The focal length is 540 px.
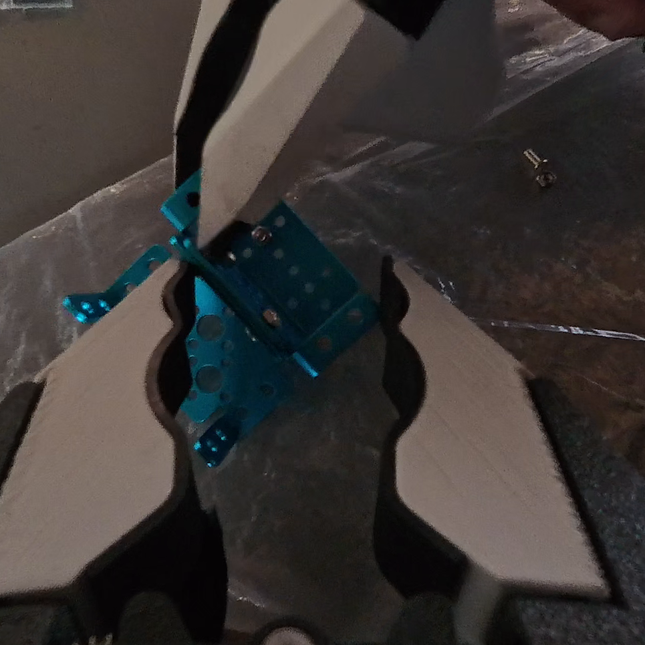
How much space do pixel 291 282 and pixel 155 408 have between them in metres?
0.066

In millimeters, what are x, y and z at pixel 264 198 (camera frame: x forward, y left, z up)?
(113, 13, 26)

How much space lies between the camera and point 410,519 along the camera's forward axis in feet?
0.233

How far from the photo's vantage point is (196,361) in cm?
14.9

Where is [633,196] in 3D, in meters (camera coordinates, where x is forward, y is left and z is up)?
(0.181, -0.101, 0.041)

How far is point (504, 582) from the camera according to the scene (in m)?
0.064

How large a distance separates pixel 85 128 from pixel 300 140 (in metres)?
0.125

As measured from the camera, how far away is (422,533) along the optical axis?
0.070 m

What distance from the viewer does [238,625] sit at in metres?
0.142

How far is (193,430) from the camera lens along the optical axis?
156mm

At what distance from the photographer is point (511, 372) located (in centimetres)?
9.6

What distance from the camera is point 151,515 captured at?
0.225ft

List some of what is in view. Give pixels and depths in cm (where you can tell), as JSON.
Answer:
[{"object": "crinkled clear plastic bag", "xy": [626, 275]}, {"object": "bracket assembly", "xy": [258, 330], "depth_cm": 13.8}]
